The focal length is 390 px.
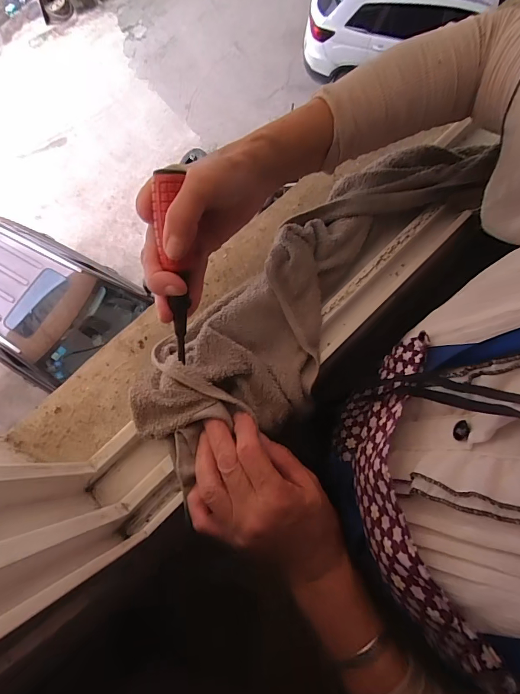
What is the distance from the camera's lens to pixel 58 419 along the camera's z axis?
14.70 inches

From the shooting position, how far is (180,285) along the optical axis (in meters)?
0.28

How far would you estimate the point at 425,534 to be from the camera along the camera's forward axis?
229 mm

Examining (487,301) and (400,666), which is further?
(400,666)

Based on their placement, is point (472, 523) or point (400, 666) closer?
point (472, 523)

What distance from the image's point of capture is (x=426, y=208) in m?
0.37

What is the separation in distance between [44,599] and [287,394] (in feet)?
0.68

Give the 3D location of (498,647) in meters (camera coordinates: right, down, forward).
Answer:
(0.120, 0.151, 0.198)

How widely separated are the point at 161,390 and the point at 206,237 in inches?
5.10

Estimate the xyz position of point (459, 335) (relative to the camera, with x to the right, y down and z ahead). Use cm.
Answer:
(13.1, -0.8, 25.4)

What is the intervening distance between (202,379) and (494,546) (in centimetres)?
21.6

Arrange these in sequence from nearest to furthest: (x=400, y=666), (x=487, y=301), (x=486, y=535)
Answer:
(x=486, y=535)
(x=487, y=301)
(x=400, y=666)

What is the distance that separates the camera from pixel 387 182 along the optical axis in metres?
0.36

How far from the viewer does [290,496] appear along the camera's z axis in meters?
0.28

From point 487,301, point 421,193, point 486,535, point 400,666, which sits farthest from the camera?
point 421,193

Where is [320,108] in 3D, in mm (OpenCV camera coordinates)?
(46, -182, 293)

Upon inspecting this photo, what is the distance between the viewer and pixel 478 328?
241 millimetres

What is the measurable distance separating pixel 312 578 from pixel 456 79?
39.4 centimetres

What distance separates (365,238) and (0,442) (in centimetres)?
38.6

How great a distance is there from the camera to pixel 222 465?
0.29 meters

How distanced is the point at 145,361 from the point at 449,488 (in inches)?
11.22

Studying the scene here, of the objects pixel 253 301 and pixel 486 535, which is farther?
pixel 253 301

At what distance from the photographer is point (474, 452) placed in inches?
8.58
